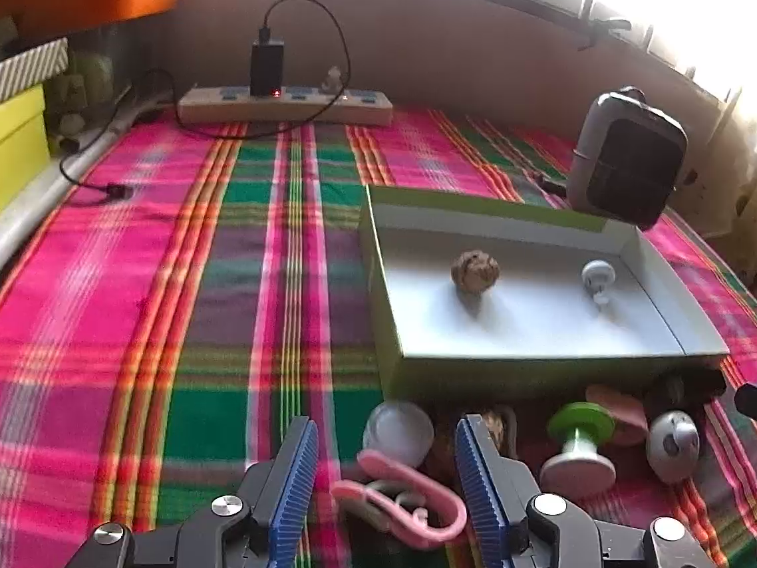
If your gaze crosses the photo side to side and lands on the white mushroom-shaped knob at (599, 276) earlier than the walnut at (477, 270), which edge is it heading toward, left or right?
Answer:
left
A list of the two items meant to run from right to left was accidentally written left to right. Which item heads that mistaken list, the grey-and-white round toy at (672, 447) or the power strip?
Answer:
the power strip
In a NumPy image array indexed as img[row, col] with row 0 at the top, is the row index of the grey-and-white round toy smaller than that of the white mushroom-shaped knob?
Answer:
no
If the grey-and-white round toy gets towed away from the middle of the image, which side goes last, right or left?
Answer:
left
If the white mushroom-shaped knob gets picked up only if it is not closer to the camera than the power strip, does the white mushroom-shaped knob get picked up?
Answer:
no
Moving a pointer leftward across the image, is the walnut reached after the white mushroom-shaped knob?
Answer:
yes
